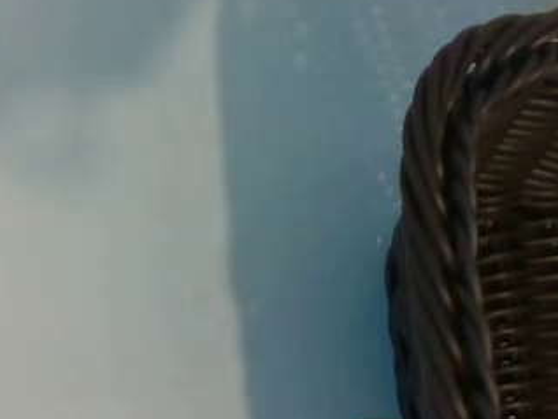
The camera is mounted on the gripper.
> What is the distance between the camera and pixel 4,342? Report lengths in cm. Format: JSON
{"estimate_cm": 15.7}
> From where this photo was taken, how far away is pixel 511,274? Report lengths in cm. Format: JSON
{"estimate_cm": 16.7}
> What's the camera's distance to pixel 228,183? Report lengths in cm. Format: JSON
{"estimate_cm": 16.6}
> Tell me the distance from the camera to pixel 304,248. Report lengths in cm. Format: JSON
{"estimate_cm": 16.5}
